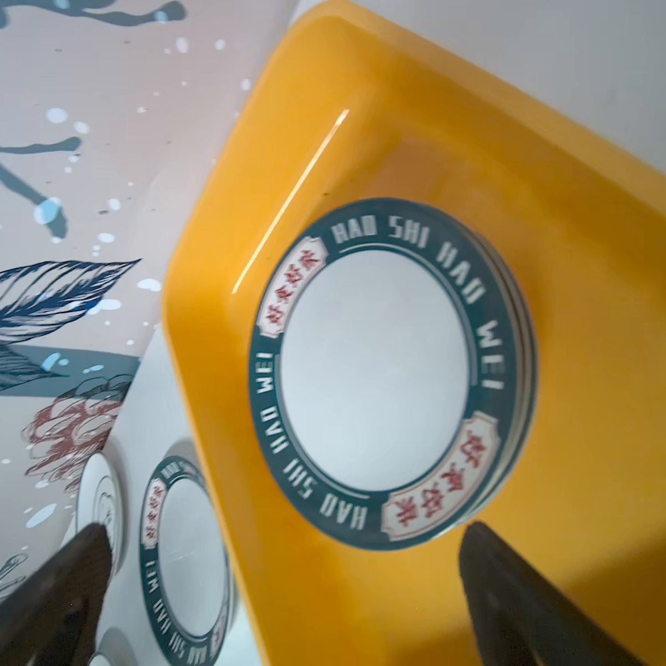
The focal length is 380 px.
Question: Is the plate at x=393, y=359 positioned to the left or right of the gripper in this frame?
1) left
2) right
Answer: 2

Question: What is the Euclidean distance from the gripper fingertips to the yellow plastic bin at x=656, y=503?
1) 28.1 inches
2) 6.1 inches
3) 60.1 inches
4) 13.1 inches
Answer: 2

Question: What is the forward (approach-axis) distance from the jaw tips to the plate at x=393, y=359?
1) 9.0 inches
2) 2.3 inches
3) 4.6 inches
Answer: 3

